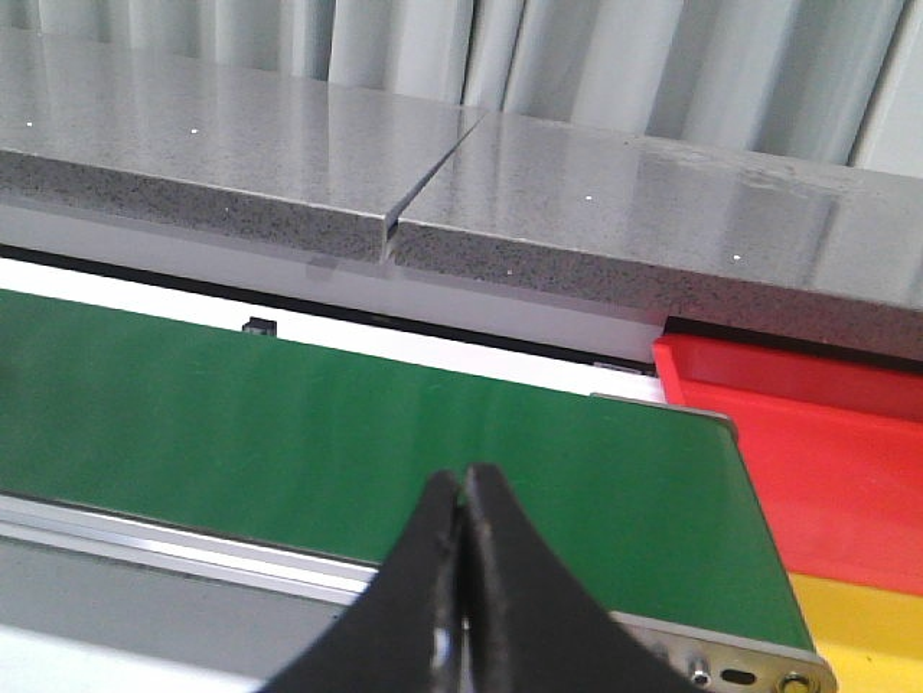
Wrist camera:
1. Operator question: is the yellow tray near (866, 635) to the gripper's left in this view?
No.
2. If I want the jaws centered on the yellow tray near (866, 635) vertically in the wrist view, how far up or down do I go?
18.2 centimetres down.
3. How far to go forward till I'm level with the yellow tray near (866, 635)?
16.8 centimetres.
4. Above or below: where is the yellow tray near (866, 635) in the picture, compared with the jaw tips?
Below.
